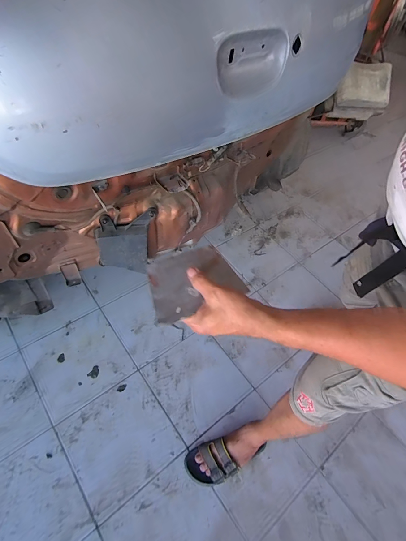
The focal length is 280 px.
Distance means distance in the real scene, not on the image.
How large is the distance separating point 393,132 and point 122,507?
2765mm

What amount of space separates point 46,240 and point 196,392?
68.7 cm

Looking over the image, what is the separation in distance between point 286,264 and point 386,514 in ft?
3.081

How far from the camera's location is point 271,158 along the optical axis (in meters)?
1.157

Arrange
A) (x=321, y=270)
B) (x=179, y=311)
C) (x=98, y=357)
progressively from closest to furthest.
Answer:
(x=179, y=311) → (x=98, y=357) → (x=321, y=270)

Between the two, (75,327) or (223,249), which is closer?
(75,327)

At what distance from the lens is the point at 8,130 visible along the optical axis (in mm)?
352

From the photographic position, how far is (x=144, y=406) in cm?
95.0

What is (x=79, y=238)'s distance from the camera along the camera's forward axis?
771mm

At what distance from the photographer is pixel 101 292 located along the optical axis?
1.170m

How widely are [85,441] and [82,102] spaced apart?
91.5 cm

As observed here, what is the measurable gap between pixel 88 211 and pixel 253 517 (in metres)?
0.966

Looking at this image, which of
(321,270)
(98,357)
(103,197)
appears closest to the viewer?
(103,197)

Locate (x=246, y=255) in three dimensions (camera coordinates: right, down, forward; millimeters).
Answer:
(210, -75, 1382)

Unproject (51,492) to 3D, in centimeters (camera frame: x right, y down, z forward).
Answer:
(-42.2, 61.9, 79.3)

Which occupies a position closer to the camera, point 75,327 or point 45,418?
point 45,418

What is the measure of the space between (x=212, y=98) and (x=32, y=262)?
59.3cm

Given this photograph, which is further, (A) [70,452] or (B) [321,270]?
(B) [321,270]

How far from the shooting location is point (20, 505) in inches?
30.33

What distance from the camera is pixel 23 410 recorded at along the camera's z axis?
899mm

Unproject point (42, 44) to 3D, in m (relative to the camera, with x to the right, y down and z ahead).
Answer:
(-0.182, -0.256, 0.322)

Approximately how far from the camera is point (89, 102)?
380 millimetres

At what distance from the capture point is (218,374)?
41.00 inches
